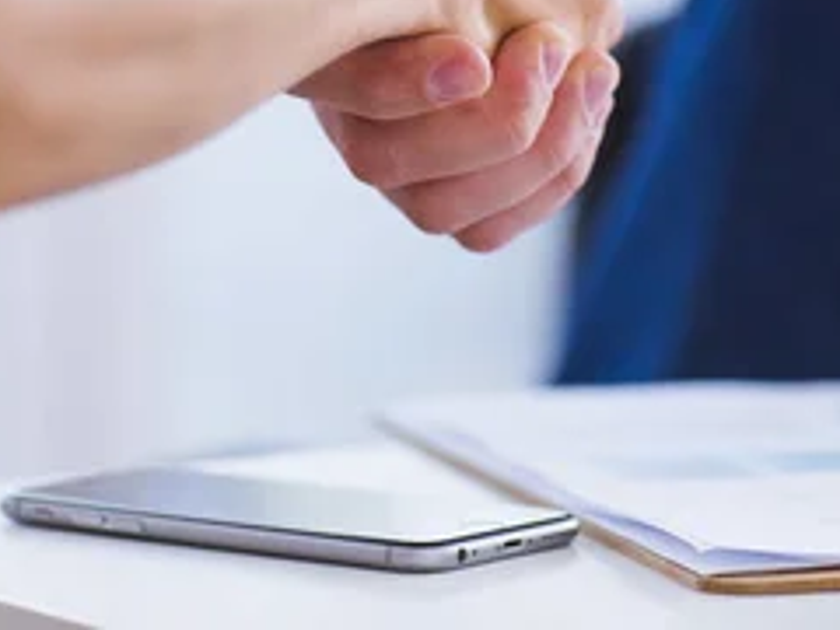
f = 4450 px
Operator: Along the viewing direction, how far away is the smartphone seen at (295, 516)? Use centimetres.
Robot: 109 cm
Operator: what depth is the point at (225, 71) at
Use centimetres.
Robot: 98 cm
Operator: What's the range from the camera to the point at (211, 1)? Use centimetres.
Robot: 97 cm
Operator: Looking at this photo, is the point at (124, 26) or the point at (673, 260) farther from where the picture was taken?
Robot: the point at (673, 260)
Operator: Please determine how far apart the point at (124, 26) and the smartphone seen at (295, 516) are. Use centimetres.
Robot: 20 cm
